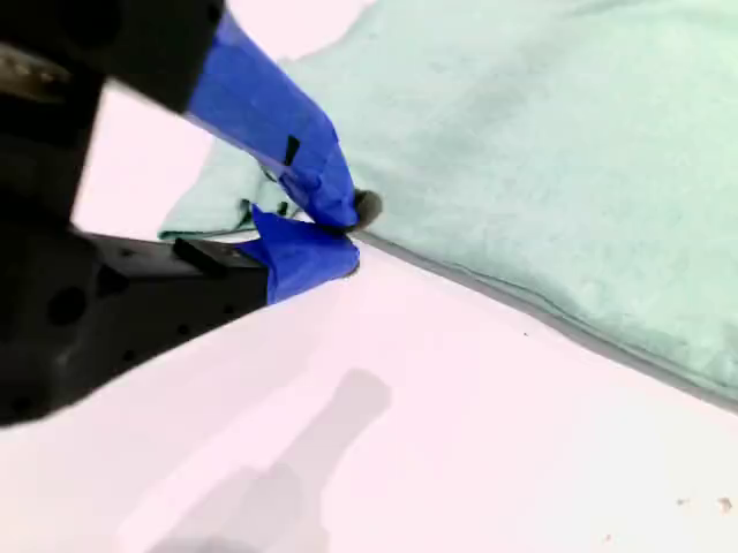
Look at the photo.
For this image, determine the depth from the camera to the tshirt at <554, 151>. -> It's roughly 17.5 cm from the lens.
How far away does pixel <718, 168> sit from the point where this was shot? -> Looks like 15.0 cm.
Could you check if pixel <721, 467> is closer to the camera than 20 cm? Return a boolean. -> true
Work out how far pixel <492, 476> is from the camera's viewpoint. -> The depth is 12.0 cm.
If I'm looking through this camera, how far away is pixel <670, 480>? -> Close to 11.0 cm.
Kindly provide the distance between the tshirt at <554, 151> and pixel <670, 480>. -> Best guess: 11.9 cm.
